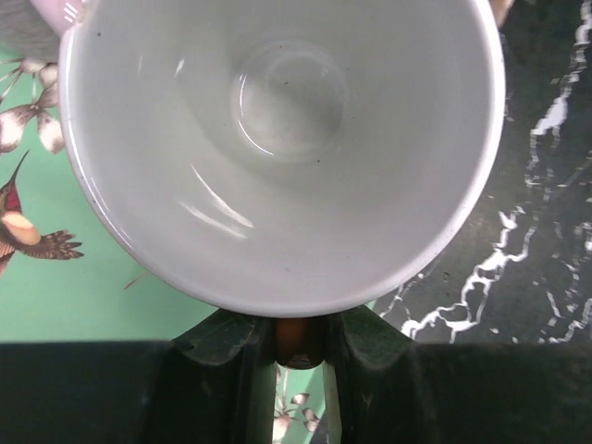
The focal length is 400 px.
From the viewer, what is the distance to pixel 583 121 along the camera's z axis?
0.795 ft

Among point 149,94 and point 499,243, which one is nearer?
point 149,94

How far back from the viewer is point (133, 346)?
0.034m

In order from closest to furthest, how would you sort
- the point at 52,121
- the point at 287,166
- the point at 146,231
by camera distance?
the point at 146,231, the point at 287,166, the point at 52,121

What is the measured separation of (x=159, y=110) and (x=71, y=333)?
0.614 feet

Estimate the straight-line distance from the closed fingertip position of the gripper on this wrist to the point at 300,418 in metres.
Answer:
0.135

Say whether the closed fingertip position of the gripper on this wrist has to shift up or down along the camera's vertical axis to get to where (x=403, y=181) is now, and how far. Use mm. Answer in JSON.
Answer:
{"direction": "up", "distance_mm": 30}

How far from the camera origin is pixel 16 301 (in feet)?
0.780

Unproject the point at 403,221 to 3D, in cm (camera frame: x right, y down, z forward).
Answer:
(2.7, 0.0, 9.9)

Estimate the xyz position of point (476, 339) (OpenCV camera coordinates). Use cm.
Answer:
(11.5, 7.5, 24.9)

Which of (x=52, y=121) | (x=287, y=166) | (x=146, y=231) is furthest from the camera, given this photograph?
(x=52, y=121)

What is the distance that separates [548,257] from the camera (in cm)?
24.7

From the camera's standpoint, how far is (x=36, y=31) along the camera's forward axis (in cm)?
17.9

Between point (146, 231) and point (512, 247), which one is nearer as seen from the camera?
point (146, 231)

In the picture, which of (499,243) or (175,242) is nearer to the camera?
(175,242)

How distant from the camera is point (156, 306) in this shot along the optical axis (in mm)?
239

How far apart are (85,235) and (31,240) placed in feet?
0.103

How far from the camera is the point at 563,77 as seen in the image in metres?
0.241

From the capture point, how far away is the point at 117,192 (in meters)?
0.094

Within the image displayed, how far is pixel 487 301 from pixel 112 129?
0.235m

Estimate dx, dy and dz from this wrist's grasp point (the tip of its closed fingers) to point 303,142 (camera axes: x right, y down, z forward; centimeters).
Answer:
(0.2, -4.8, -0.1)

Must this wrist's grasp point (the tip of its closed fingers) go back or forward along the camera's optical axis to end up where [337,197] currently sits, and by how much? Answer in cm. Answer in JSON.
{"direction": "back", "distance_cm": 3.0}

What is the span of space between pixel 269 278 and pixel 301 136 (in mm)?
68

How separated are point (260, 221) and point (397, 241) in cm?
4.1

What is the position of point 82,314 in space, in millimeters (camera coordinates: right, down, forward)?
(-127, 55, 239)

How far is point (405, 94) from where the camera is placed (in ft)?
0.359

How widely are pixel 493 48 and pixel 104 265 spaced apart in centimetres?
22.7
